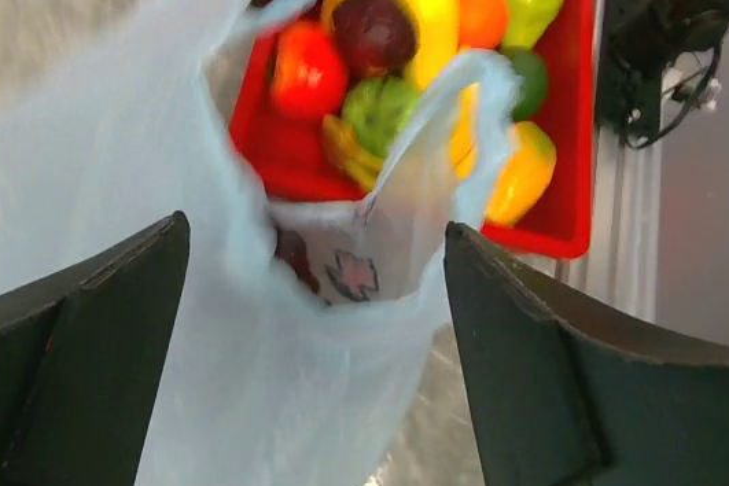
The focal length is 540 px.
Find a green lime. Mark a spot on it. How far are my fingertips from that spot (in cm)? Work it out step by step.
Where the fingertips would meet: at (315, 232), depth ~ 14.9 cm
Green lime: at (529, 67), depth ~ 48.0 cm
Ahead = object depth - fingertip depth = 48.0 - 14.9 = 33.1 cm
Right of the fingertips ~ 17.8 cm
Down from the fingertips ~ -10.8 cm
Total distance = sqrt(ahead**2 + right**2 + down**2) = sqrt(33.1**2 + 17.8**2 + (-10.8)**2) = 39.1 cm
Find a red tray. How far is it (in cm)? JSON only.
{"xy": [282, 150], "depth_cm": 47.1}
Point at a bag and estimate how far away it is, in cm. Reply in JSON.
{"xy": [286, 397], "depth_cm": 40.0}
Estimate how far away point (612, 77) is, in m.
0.56
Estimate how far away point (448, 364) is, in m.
0.44
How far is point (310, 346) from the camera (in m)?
0.40
